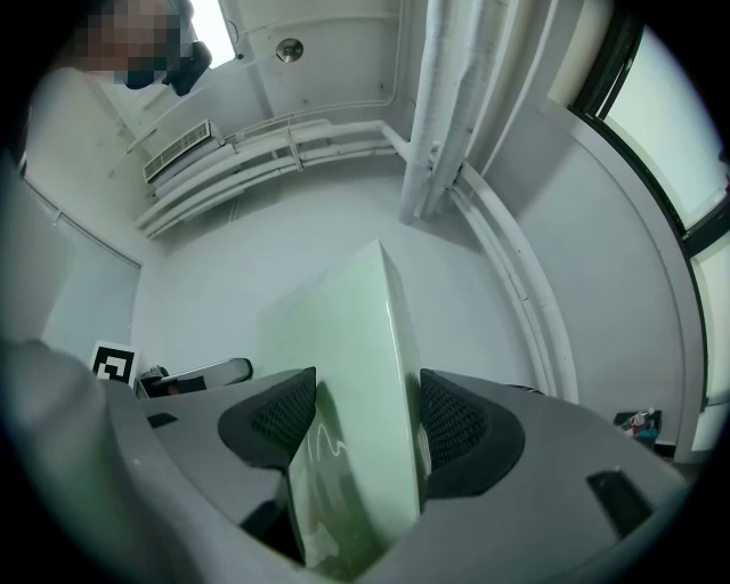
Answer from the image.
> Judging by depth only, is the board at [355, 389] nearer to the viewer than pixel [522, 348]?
yes
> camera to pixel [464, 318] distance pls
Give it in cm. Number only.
104.6
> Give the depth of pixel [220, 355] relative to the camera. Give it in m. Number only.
0.945
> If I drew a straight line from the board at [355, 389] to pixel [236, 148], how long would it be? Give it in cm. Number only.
175.5
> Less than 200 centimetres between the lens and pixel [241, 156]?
yes
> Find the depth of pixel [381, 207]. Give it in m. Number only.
1.336
